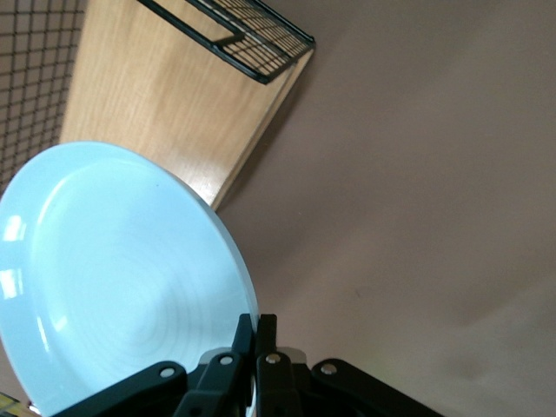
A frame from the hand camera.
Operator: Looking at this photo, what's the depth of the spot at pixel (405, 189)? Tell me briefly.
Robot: Approximately 43.0 cm.
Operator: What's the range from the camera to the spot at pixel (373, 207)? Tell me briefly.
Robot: The camera is 44.9 cm from the spot at pixel (373, 207).
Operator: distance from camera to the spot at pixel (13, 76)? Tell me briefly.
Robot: Estimated at 23.3 cm.
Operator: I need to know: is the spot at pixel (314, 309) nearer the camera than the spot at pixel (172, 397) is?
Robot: no
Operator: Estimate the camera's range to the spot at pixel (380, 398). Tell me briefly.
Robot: Looks like 9.4 cm.
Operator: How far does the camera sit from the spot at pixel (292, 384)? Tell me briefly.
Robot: 9.9 cm or so.
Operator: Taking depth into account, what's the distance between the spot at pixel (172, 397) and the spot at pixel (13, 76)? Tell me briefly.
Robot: The distance is about 25.0 cm.
